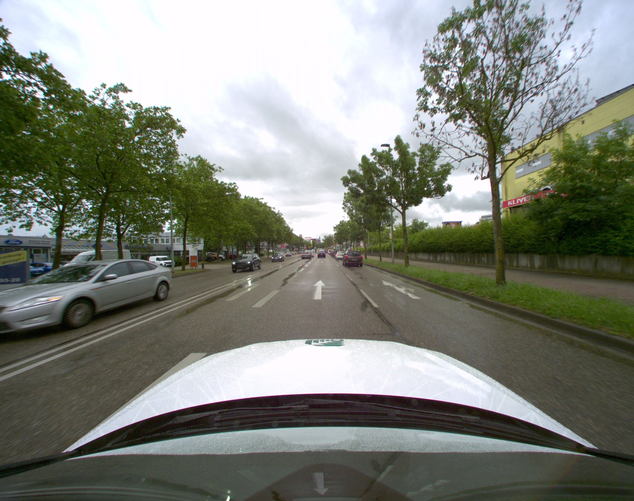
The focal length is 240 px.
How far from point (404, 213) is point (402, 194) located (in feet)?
4.21

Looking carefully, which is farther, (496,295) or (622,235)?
(622,235)

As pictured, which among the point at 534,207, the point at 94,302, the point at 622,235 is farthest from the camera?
the point at 534,207

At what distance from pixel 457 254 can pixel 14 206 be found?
112 ft

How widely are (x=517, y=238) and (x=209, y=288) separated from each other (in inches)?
655

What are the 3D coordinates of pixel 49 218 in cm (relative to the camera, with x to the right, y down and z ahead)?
(-2164, -237, 1886)

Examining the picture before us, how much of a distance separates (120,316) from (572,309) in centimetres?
1041

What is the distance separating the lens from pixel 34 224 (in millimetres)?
18279

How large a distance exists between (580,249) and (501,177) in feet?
22.1

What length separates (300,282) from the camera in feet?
38.6

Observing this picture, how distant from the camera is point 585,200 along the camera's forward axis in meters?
9.54

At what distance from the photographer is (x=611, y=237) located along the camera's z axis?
912 cm

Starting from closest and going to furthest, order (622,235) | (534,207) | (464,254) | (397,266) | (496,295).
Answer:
(496,295) → (622,235) → (534,207) → (397,266) → (464,254)

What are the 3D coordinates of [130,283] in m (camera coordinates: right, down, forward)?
(-5.40, 0.96, 6.72)

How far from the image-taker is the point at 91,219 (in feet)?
72.0

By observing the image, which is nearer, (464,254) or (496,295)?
(496,295)

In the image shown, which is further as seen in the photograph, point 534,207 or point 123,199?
point 123,199

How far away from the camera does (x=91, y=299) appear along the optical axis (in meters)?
5.59

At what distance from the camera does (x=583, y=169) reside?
973 centimetres

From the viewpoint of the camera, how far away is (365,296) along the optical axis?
26.0ft

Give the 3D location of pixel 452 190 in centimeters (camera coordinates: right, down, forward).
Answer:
(864, -383, 1566)

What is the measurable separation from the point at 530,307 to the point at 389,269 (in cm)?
1221

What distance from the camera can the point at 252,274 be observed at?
16285 mm
